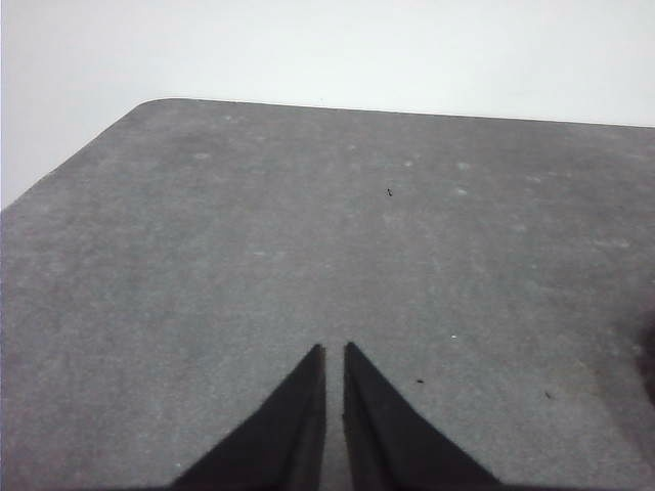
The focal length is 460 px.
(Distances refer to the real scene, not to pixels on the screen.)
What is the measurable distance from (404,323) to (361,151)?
12.16 inches

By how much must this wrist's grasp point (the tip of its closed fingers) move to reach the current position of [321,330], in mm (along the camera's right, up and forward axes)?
(-10, -26, 180)

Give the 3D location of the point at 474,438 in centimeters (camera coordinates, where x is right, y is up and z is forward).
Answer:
(7.2, -10.0, 24.2)

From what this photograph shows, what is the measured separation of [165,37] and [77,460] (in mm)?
589

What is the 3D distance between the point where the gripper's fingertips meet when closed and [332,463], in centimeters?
12.8

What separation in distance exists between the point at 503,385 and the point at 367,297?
106mm

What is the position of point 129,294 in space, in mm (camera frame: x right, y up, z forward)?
(-143, -33, 324)

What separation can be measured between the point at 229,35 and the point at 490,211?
0.437 m

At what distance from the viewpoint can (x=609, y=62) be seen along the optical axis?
2.171 ft

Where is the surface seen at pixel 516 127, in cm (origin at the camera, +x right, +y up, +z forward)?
(26.3, 17.3, 67.9)

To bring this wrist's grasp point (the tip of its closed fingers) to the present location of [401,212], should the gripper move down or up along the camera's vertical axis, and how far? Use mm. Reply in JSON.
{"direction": "up", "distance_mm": 62}

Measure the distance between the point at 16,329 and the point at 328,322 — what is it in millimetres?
194

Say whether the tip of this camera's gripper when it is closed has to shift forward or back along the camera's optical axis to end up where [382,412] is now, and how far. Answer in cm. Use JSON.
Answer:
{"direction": "back", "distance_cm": 3.7}

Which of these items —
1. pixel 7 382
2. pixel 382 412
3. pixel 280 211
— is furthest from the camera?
pixel 280 211

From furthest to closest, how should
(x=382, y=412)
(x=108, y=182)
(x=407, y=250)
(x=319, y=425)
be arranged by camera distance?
(x=108, y=182) > (x=407, y=250) > (x=319, y=425) > (x=382, y=412)

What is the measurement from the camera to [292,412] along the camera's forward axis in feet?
0.285

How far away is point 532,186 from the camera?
51.0 cm

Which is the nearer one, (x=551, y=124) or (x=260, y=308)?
(x=260, y=308)

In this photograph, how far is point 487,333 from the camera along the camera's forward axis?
0.309 metres

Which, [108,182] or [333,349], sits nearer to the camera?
[333,349]

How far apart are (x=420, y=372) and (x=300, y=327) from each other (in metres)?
0.081

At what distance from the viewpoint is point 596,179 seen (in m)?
0.535

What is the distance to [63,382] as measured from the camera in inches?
10.20

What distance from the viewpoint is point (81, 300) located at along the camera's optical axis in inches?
12.45

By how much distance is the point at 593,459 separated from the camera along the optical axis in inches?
9.22

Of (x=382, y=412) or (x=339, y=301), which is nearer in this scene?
(x=382, y=412)

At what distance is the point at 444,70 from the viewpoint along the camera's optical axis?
669 millimetres
